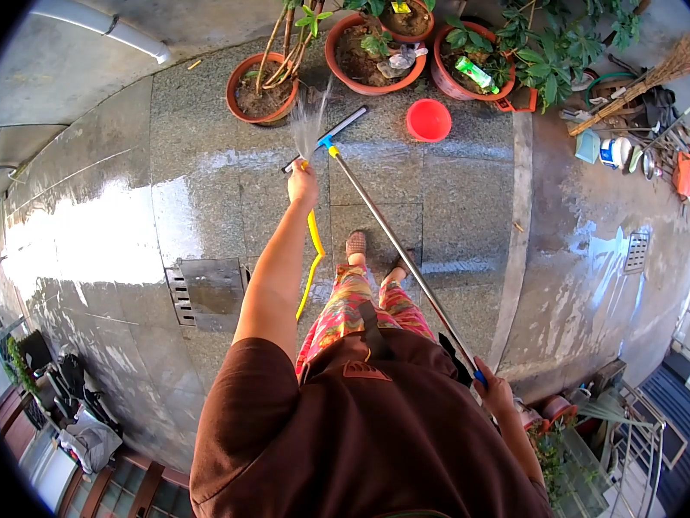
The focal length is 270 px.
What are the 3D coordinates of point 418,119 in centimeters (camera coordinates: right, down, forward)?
(30.4, -58.5, 97.6)

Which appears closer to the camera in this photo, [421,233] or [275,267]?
[275,267]

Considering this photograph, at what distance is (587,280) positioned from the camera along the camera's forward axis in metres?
1.46

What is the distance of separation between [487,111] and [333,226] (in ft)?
3.20

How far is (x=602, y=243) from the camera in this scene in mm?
1355

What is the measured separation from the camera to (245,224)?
1.27 m

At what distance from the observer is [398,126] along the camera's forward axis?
1111 millimetres

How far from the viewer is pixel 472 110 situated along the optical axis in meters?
1.06

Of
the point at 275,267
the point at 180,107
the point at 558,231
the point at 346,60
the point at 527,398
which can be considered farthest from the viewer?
the point at 527,398

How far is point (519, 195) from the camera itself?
121.7cm

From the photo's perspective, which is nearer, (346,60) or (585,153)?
(346,60)

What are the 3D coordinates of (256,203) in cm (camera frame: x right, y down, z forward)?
(-43.6, -26.7, 123.3)

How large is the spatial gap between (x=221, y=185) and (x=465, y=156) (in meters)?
1.23

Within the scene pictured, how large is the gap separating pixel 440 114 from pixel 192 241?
137.7 cm

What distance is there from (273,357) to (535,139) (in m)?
1.72

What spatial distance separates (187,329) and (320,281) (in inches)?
36.56

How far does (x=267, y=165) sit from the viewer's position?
1173 mm

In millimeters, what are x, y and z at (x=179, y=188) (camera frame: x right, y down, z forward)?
(-891, -357, 1175)

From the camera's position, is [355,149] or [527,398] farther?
[527,398]

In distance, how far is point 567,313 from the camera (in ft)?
5.04

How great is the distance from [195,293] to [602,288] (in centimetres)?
309.0

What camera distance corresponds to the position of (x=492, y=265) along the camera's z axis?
132.0 cm

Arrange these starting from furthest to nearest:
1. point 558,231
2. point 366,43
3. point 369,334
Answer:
point 558,231 > point 366,43 > point 369,334
